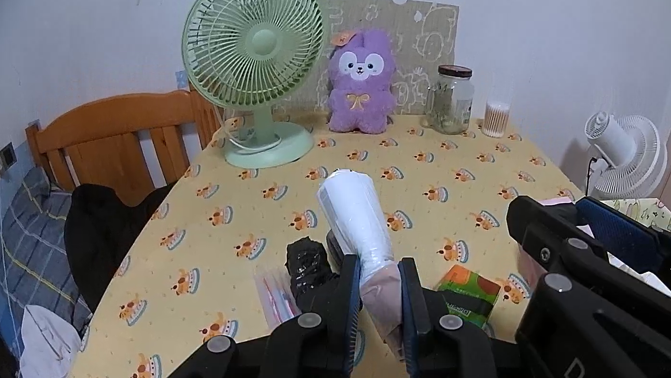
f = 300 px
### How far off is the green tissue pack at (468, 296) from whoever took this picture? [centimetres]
Around 24.7 cm.

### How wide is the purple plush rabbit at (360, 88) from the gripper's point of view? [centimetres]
Just about 12.6 cm.

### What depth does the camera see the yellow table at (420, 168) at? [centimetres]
The camera is 48.6 cm from the yellow table at (420, 168).

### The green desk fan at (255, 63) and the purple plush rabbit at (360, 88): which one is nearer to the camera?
The green desk fan is nearer.

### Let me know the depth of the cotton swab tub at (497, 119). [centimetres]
Looks like 60.4 cm.

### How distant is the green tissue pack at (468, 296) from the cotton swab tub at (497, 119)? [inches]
Around 18.6 in.

